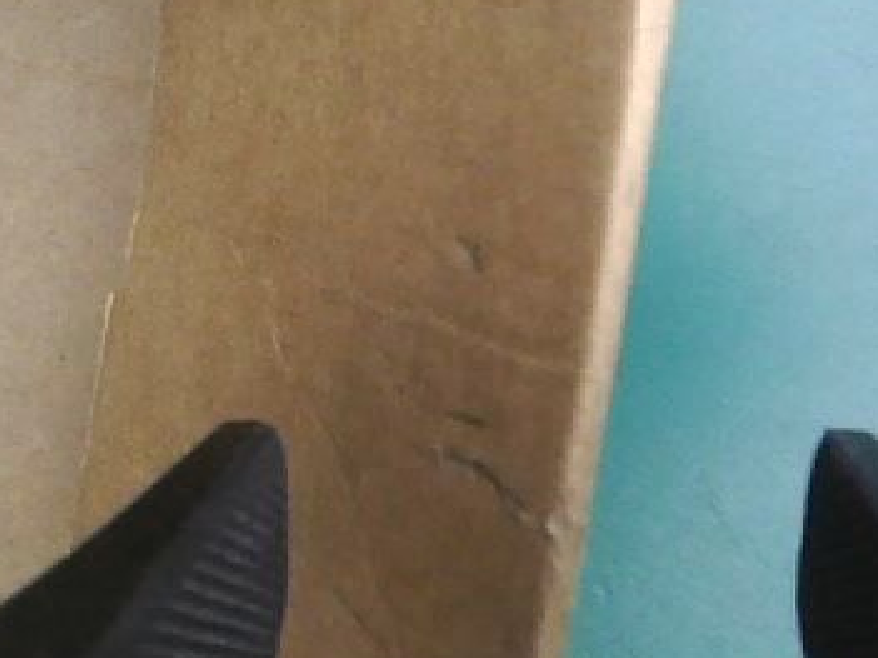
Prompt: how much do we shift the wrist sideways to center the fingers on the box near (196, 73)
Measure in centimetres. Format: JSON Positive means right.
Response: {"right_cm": -5.8}

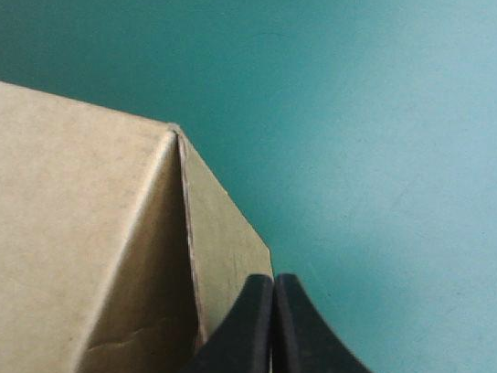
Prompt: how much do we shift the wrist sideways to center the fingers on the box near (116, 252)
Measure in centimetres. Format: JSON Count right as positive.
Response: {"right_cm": -4.0}

